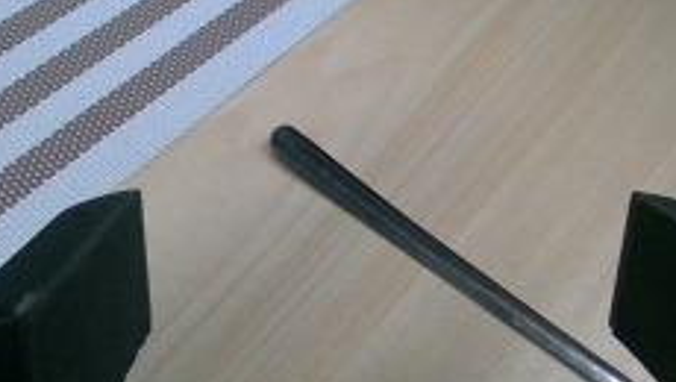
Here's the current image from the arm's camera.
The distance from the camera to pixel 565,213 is 17.9 centimeters.
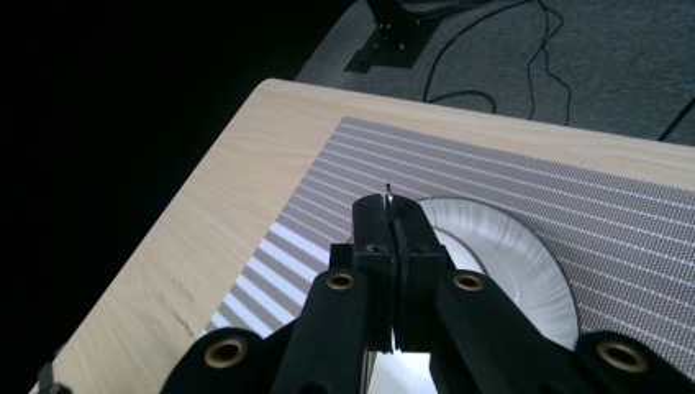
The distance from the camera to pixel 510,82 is 117.3 centimeters.
